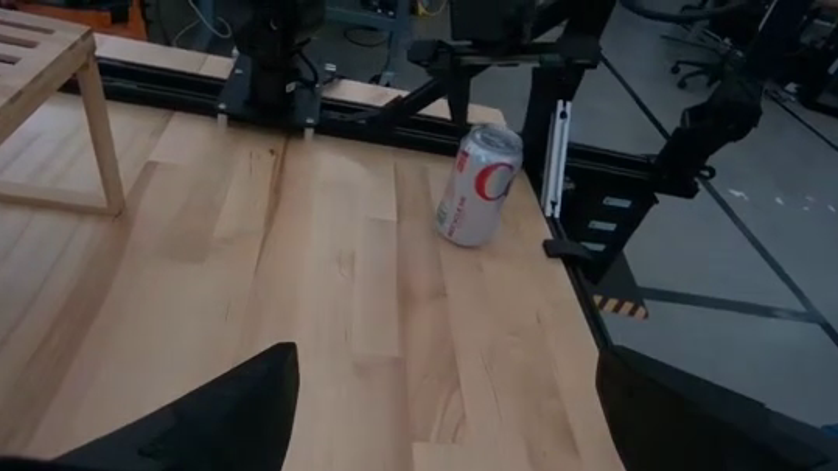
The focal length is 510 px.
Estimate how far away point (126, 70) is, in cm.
63.9
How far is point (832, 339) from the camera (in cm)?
213.6
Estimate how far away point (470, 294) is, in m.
0.51
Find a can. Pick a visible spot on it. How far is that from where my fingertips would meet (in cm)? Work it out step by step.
Where the fingertips would meet: pixel (460, 372), depth: about 11.0 cm
Can: pixel (492, 148), depth: about 49.1 cm
Forward = object depth - fingertip depth = 49.1 - 11.0 = 38.1 cm
Right of the fingertips: about 6.6 cm
Down from the fingertips: about -15.2 cm
Straight-line distance = sqrt(forward^2 + right^2 + down^2) = sqrt(38.1^2 + 6.6^2 + (-15.2)^2) = 41.5 cm
